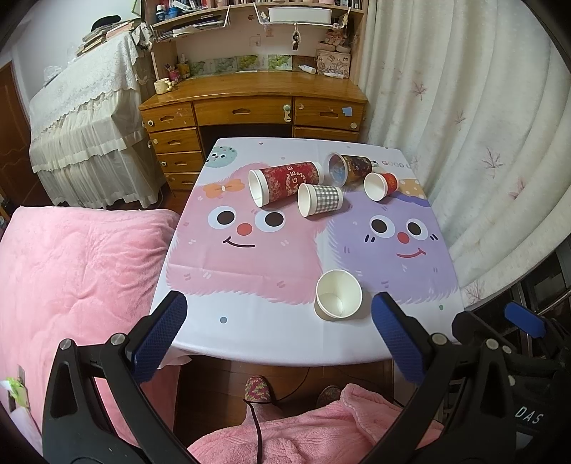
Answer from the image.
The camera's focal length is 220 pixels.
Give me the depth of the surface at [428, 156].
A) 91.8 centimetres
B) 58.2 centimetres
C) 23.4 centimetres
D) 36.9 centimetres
B
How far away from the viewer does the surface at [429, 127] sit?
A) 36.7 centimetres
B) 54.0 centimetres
B
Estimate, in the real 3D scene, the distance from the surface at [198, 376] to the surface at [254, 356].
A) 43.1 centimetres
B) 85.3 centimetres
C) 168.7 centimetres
B
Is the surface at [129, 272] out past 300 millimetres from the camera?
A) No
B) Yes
B
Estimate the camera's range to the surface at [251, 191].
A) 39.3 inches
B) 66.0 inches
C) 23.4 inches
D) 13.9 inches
C
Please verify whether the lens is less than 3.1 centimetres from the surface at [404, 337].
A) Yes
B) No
B
